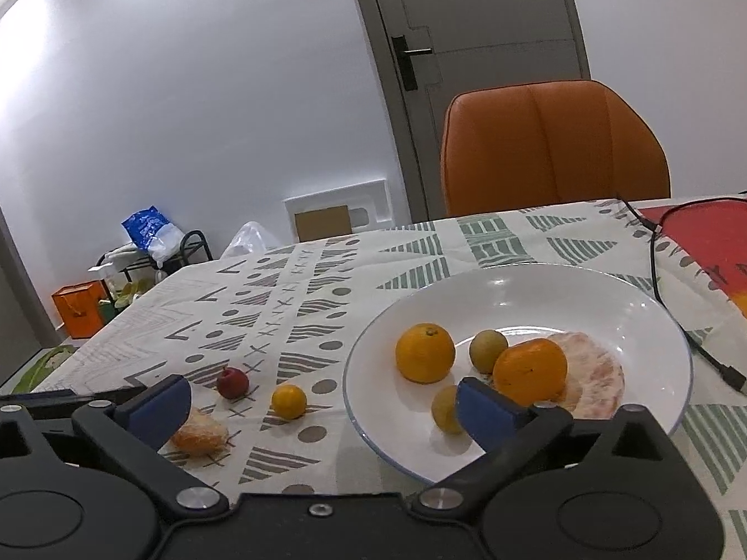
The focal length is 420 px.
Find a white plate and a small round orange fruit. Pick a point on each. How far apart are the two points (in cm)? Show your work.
White plate: pixel (520, 300), depth ≈ 28.6 cm
Small round orange fruit: pixel (424, 350), depth ≈ 25.2 cm
Offset in the image plane ≈ 8.9 cm
Depth offset = 28.6 − 25.2 = 3.4 cm
Total distance = √(offset in the image plane² + depth offset²) = √(8.9² + 3.4²) = 9.5 cm
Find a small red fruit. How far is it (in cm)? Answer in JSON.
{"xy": [233, 385], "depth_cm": 31.0}
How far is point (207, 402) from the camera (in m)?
0.318
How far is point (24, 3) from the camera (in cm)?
163.8
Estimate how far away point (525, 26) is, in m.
1.313
